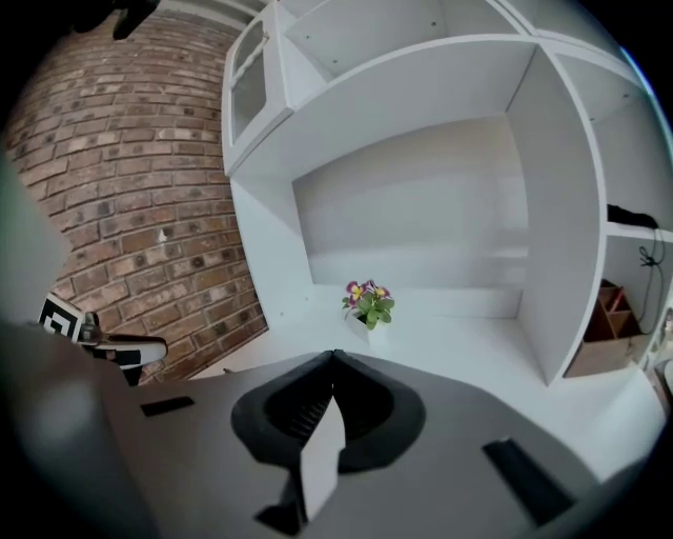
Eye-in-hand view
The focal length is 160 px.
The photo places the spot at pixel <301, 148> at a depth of 334 mm.
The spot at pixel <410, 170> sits 404 mm from the camera.
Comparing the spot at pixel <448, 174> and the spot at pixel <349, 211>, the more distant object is the spot at pixel <349, 211>.
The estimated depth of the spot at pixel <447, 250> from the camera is 418 mm.
